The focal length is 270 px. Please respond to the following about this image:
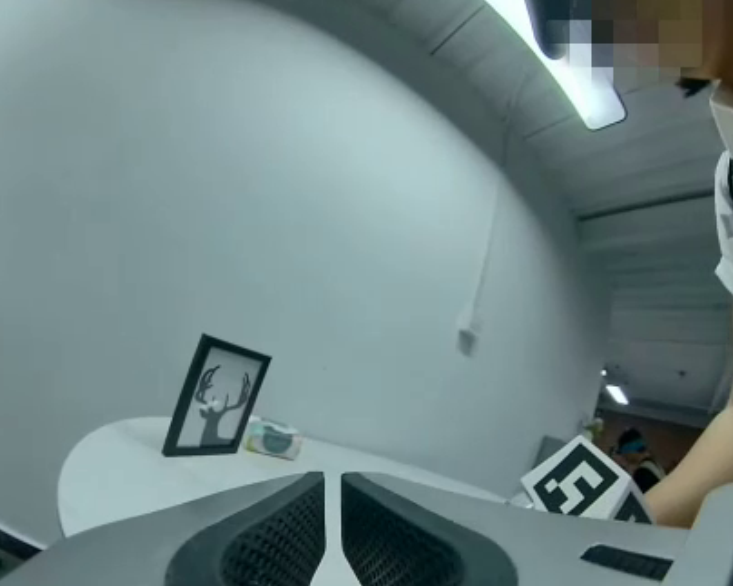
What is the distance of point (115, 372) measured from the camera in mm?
498

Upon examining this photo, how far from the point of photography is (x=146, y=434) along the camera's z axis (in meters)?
0.326

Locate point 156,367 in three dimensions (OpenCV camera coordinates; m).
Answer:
(-0.530, 0.175, 0.555)

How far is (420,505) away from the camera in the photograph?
0.069 m

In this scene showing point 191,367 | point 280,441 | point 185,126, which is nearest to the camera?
point 191,367

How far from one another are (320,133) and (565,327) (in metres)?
1.774

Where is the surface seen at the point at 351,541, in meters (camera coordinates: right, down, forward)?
(-0.003, 0.094, 0.079)

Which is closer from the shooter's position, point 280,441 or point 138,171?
point 280,441

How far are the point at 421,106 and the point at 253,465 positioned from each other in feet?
4.654

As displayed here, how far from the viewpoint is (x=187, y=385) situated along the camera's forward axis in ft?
1.104

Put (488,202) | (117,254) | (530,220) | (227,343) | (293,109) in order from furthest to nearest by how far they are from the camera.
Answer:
(530,220), (488,202), (293,109), (117,254), (227,343)

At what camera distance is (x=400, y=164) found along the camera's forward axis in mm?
1014

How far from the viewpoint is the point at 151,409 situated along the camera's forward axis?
531 mm

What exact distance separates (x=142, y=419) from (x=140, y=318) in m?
0.300

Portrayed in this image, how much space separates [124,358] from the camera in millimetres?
516

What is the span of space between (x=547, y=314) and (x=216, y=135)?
1765 mm

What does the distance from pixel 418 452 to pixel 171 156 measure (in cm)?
128.6

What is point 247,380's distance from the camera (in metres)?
0.441

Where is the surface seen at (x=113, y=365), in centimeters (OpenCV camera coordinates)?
(-63.2, 16.1, 49.8)

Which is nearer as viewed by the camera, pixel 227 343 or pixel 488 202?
pixel 227 343

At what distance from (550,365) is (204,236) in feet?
6.060

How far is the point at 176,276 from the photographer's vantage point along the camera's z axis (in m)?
0.609

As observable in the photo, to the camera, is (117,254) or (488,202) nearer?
(117,254)
